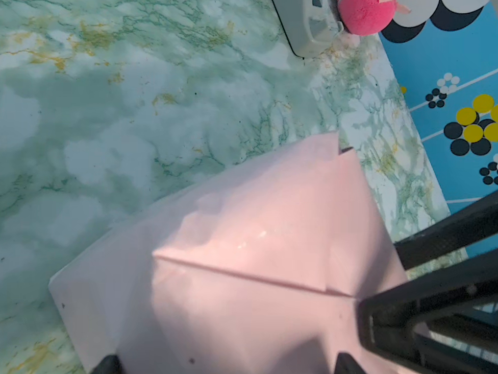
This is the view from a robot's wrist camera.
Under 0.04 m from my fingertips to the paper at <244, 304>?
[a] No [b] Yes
b
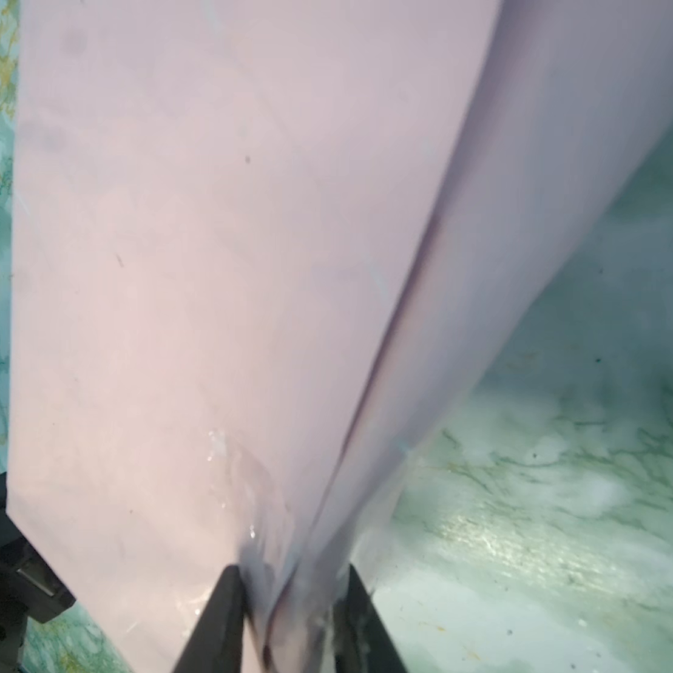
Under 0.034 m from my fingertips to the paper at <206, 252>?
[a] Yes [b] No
b
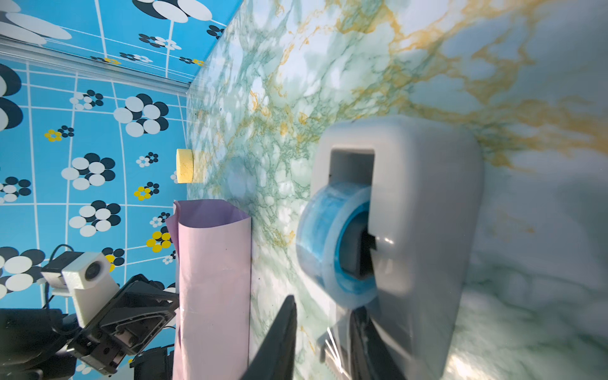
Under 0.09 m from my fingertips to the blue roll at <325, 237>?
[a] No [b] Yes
b
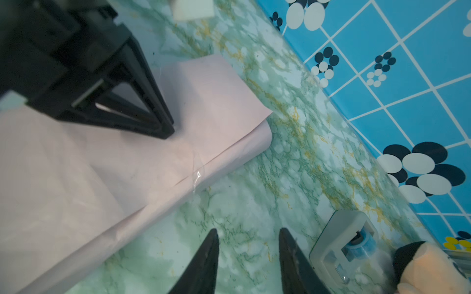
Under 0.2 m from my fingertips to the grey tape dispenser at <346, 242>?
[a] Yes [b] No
b
